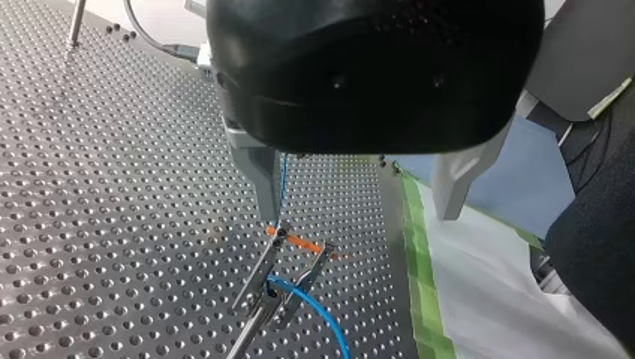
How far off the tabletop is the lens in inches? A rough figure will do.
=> 11
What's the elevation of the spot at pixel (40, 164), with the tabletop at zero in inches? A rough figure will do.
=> 0
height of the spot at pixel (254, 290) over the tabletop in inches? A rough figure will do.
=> 5
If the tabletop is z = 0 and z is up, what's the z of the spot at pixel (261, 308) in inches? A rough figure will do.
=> 4
